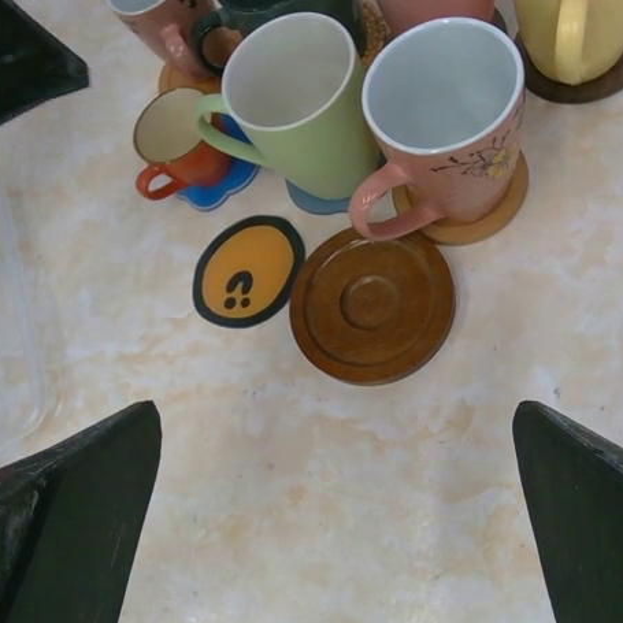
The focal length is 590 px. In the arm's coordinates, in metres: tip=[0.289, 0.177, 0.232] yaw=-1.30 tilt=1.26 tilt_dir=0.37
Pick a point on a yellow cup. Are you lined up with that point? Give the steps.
Yellow cup: at (575, 30)
Spot straight below the gripper: (453, 500)
Error right in the image ≈ 0.091 m
Error up in the image ≈ 0.216 m
Image right, in the arm's axes = (cos(yaw), sin(yaw)) = (cos(-1.30), sin(-1.30)) = (0.267, -0.964)
Image up, in the arm's axes = (-sin(yaw), cos(yaw)) = (0.964, 0.267)
Move = error right × image right + error up × image up = 0.091 × (0.267, -0.964) + 0.216 × (0.964, 0.267) = (0.233, -0.030) m
Target = tip + move = (0.289, 0.177) + (0.233, -0.030) = (0.522, 0.147) m
Length of the move = √(0.233² + (-0.030)²) = 0.235 m
Lined up (within 0.02 m)? 0.235 ≥ 0.02, so no
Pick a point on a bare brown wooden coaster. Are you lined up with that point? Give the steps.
Bare brown wooden coaster: at (455, 233)
Spot straight below the gripper: (453, 500)
Error right in the image ≈ 0.014 m
Error up in the image ≈ 0.165 m
Image right, in the arm's axes = (cos(yaw), sin(yaw)) = (cos(-1.30), sin(-1.30)) = (0.267, -0.964)
Image up, in the arm's axes = (-sin(yaw), cos(yaw)) = (0.964, 0.267)
Move = error right × image right + error up × image up = 0.014 × (0.267, -0.964) + 0.165 × (0.964, 0.267) = (0.163, 0.031) m
Target = tip + move = (0.289, 0.177) + (0.163, 0.031) = (0.452, 0.208) m
Length of the move = √(0.163² + 0.031²) = 0.166 m
Lined up (within 0.02 m)? 0.166 ≥ 0.02, so no
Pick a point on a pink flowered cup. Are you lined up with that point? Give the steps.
Pink flowered cup: at (442, 102)
Spot straight below the gripper: (453, 500)
Error right in the image ≈ 0.019 m
Error up in the image ≈ 0.218 m
Image right, in the arm's axes = (cos(yaw), sin(yaw)) = (cos(-1.30), sin(-1.30)) = (0.267, -0.964)
Image up, in the arm's axes = (-sin(yaw), cos(yaw)) = (0.964, 0.267)
Move = error right × image right + error up × image up = 0.019 × (0.267, -0.964) + 0.218 × (0.964, 0.267) = (0.215, 0.040) m
Target = tip + move = (0.289, 0.177) + (0.215, 0.040) = (0.504, 0.217) m
Length of the move = √(0.215² + 0.040²) = 0.219 m
Lined up (within 0.02 m)? 0.219 ≥ 0.02, so no
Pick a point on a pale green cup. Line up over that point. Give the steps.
Pale green cup: at (293, 74)
Spot straight below the gripper: (453, 500)
Error right in the image ≈ -0.071 m
Error up in the image ≈ 0.249 m
Image right, in the arm's axes = (cos(yaw), sin(yaw)) = (cos(-1.30), sin(-1.30)) = (0.267, -0.964)
Image up, in the arm's axes = (-sin(yaw), cos(yaw)) = (0.964, 0.267)
Move = error right × image right + error up × image up = -0.071 × (0.267, -0.964) + 0.249 × (0.964, 0.267) = (0.221, 0.135) m
Target = tip + move = (0.289, 0.177) + (0.221, 0.135) = (0.510, 0.312) m
Length of the move = √(0.221² + 0.135²) = 0.259 m
Lined up already (within 0.02 m)? 0.259 ≥ 0.02, so no
